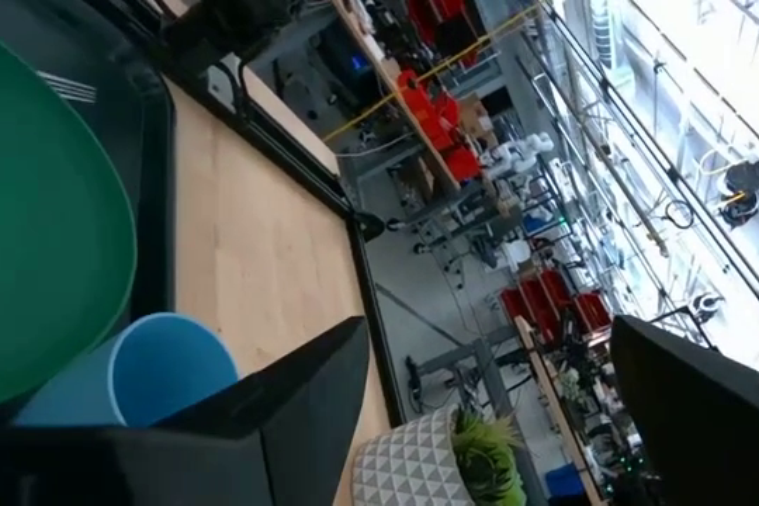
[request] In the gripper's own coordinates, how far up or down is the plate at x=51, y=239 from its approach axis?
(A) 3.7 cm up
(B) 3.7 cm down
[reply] (B)
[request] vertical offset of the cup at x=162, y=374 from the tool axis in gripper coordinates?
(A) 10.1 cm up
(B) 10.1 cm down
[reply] (B)
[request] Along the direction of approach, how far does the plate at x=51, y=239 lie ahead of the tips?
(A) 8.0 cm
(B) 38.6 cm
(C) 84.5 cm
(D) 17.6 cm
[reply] (D)
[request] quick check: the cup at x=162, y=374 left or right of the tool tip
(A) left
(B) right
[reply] (A)
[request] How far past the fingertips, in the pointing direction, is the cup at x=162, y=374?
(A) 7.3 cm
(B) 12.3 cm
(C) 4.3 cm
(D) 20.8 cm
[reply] (B)
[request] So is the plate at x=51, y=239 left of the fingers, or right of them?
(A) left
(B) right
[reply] (A)
